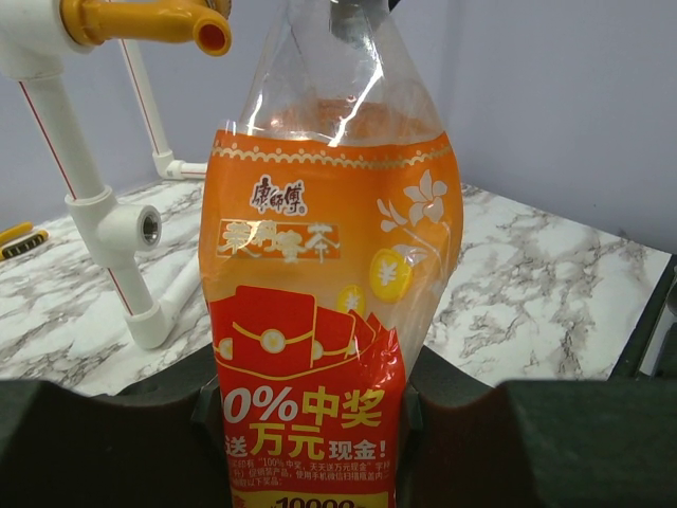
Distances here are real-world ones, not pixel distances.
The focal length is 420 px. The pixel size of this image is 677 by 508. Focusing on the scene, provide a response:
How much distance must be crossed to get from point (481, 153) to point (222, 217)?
28.05 inches

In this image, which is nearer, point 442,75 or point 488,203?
point 488,203

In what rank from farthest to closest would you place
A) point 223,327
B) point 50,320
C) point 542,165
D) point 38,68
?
point 542,165 > point 50,320 > point 38,68 > point 223,327

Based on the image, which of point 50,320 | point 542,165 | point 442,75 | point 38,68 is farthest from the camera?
point 442,75

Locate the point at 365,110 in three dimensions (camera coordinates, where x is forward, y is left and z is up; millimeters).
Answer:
(85, -5, 31)

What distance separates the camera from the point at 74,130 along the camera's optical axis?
286 millimetres

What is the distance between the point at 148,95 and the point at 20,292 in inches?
13.58

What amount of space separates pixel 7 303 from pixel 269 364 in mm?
557

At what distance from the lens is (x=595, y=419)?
0.106 ft

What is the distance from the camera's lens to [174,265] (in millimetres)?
535

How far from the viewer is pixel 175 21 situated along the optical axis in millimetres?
230

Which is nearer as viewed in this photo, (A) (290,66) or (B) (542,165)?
(A) (290,66)

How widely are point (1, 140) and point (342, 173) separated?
68.6cm

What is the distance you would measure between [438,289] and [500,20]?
25.77 inches

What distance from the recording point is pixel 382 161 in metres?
0.083

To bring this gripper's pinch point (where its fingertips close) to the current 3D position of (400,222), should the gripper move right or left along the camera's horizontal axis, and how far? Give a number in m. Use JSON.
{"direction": "right", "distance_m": 0.018}

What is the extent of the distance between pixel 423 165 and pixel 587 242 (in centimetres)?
57.1

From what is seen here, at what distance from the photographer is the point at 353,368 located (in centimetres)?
7.4

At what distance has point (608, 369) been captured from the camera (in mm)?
393

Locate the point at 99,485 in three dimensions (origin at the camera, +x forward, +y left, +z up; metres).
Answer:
(0.044, 0.026, -0.024)

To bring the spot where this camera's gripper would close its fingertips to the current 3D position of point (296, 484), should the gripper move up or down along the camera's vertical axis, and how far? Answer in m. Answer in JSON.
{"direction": "down", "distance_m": 0.023}

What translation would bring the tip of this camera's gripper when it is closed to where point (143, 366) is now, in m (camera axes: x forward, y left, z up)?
(0.254, 0.188, -0.086)

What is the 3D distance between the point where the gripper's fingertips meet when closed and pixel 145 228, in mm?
241

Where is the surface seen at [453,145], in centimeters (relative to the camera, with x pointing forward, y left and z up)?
(74.1, -19.9, 20.4)

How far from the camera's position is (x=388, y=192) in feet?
0.270

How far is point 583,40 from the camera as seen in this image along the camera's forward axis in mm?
540

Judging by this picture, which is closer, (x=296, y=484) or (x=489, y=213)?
(x=296, y=484)
